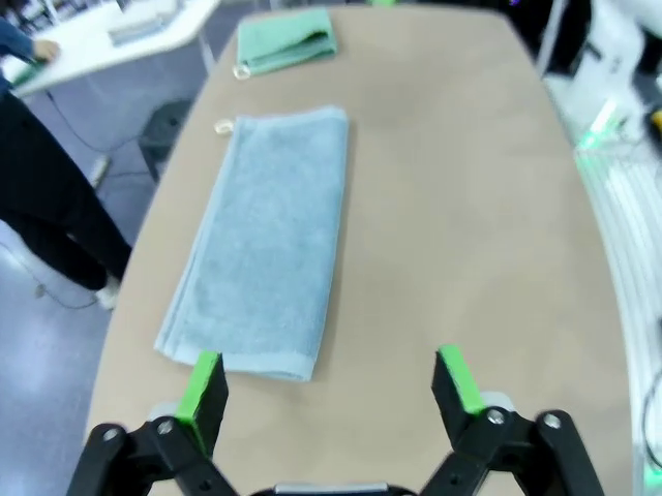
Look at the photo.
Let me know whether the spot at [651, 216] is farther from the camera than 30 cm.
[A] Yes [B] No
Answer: [A] Yes
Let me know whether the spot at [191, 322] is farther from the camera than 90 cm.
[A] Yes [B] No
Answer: [B] No
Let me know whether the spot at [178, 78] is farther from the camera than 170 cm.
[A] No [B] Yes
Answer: [B] Yes
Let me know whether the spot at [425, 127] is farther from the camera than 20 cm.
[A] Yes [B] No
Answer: [A] Yes
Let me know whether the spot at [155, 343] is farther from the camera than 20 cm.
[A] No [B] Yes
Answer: [B] Yes
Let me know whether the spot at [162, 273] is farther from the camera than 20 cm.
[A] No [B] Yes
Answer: [B] Yes
